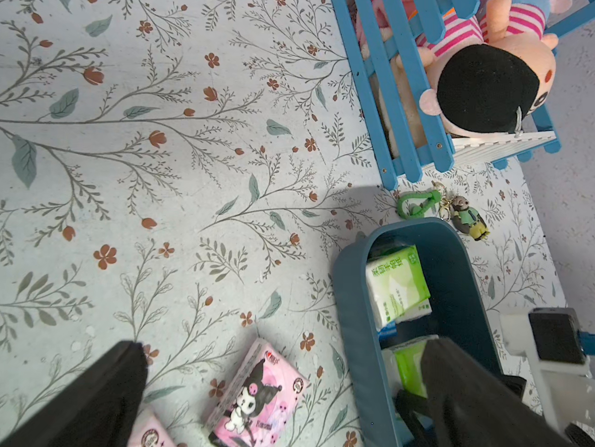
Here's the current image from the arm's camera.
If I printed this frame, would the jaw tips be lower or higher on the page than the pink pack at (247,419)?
Higher.
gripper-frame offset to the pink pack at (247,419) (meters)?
Left: 0.034 meters / down: 0.174 meters / forward: 0.073 meters.
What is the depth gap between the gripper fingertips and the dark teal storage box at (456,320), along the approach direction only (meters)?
0.200 meters.
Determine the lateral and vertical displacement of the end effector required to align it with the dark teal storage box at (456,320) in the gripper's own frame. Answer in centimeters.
Right: 20.0 centimeters / down: 22.3 centimeters.
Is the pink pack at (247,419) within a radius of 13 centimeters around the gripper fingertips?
No.
